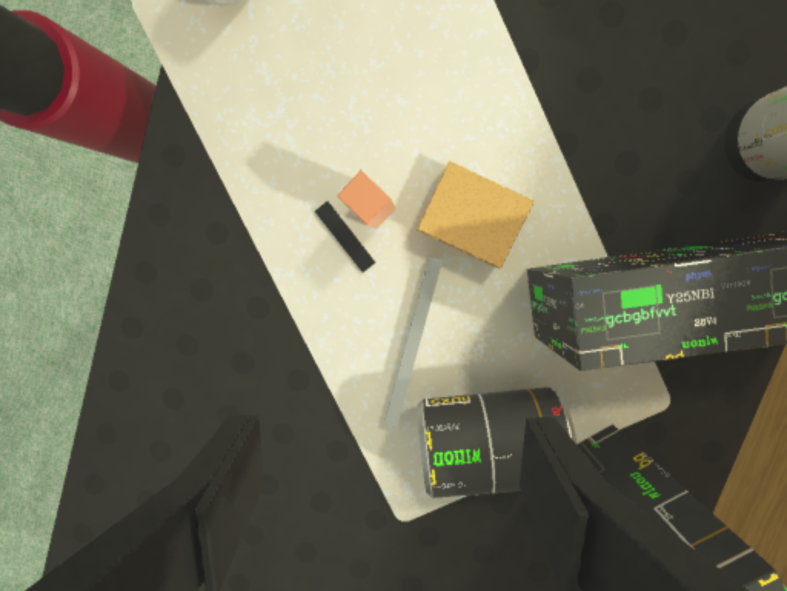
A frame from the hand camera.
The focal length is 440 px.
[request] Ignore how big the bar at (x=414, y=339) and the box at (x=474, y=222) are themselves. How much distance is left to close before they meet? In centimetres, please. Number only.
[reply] 1.3
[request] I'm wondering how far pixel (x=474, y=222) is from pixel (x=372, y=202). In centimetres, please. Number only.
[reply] 9.3
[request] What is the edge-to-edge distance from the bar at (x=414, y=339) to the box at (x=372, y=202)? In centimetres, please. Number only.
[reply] 4.7
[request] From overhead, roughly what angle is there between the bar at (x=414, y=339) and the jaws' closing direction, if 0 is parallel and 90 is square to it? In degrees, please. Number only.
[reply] 76
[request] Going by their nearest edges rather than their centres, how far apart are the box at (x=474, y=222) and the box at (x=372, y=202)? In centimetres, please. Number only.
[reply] 2.3
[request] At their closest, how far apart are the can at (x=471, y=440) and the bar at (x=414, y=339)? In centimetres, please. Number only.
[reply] 1.3
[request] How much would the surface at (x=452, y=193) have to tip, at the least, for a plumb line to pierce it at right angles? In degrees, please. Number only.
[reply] 0
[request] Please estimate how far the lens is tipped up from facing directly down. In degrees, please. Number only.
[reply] 7
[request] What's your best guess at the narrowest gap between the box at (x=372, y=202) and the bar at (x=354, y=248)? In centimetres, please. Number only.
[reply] 1.3
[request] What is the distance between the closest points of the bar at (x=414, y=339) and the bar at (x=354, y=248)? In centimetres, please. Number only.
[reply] 4.1
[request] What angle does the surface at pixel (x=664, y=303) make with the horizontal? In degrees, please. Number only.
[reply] 0
